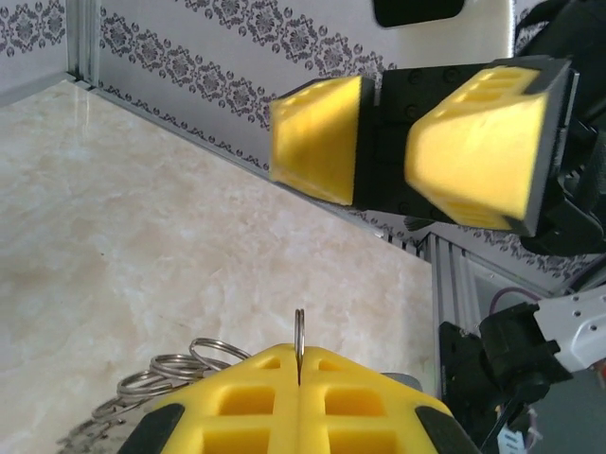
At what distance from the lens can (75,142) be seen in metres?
0.535

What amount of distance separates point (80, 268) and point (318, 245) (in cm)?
32.4

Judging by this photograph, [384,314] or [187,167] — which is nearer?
[384,314]

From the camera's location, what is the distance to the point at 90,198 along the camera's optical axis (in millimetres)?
477

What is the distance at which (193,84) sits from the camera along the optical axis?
0.669 metres

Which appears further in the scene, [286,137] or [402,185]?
[402,185]

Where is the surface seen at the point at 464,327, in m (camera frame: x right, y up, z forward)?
(0.259, -0.151, 0.572)

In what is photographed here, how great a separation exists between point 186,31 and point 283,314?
1.611 ft

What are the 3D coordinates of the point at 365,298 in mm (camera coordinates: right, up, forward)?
(99, -99, 539)

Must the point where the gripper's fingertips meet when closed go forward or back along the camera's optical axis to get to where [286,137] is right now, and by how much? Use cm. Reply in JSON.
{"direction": "forward", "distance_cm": 3.6}

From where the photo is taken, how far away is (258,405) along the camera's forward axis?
7.3cm

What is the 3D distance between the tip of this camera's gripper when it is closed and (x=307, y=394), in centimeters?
2.6

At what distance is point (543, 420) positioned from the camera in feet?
1.671

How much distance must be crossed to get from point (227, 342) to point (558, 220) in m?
0.329

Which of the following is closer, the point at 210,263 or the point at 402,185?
the point at 402,185

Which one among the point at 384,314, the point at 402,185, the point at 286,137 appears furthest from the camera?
the point at 384,314

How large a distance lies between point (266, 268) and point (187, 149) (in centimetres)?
25.8

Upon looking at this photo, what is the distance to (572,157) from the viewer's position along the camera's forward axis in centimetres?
21.5

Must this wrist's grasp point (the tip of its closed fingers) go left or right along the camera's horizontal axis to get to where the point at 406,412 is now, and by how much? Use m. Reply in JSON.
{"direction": "right", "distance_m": 0.018}

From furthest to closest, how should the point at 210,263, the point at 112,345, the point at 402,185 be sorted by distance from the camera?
the point at 210,263 → the point at 112,345 → the point at 402,185

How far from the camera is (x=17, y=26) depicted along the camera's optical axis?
545 millimetres

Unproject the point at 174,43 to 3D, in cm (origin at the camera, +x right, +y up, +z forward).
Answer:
(-20.9, 32.0, 63.2)

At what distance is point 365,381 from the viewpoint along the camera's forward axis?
73 mm

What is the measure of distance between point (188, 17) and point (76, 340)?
1.694 ft

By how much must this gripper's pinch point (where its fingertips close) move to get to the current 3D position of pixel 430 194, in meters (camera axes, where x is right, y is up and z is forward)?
(0.037, 0.044, 0.010)

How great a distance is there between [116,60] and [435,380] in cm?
74.8

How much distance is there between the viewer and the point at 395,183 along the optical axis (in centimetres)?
18.2
